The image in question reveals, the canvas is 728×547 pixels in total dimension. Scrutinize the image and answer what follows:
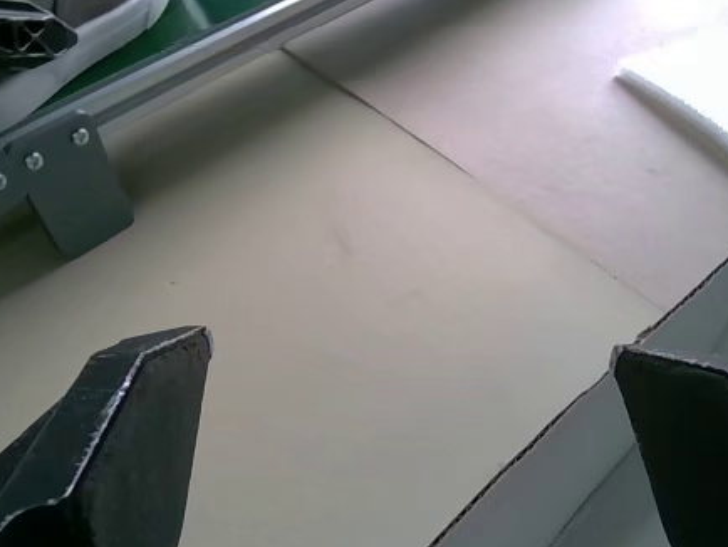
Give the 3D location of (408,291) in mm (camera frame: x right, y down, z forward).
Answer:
(21, 8, 311)

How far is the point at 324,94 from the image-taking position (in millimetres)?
429

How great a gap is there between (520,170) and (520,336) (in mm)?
118

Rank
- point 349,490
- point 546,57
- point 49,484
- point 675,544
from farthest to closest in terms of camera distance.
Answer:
point 546,57 > point 349,490 > point 675,544 > point 49,484

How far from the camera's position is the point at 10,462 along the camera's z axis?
0.207ft

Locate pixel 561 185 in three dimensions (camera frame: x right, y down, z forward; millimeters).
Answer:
(106, -47, 358)

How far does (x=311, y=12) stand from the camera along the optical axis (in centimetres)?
35.4

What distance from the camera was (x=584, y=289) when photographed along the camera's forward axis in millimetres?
304

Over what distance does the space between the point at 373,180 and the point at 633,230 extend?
137mm

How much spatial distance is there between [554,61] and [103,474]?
1.446 ft

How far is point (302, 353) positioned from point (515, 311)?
97 mm

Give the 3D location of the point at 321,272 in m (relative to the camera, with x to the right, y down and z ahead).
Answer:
(-0.020, 0.000, 0.322)

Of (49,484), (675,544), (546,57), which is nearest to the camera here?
(49,484)

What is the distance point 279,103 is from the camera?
0.42 metres

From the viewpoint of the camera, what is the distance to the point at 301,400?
0.27 meters

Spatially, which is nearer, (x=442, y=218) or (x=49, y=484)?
(x=49, y=484)

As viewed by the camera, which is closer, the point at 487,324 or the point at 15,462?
the point at 15,462

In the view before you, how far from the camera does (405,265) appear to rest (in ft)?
1.06

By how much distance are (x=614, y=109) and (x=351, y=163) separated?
6.40 inches

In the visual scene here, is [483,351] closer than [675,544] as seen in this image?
No

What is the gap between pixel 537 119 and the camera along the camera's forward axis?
0.40 metres

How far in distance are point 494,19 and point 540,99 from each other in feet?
0.34

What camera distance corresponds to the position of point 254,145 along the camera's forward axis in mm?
395
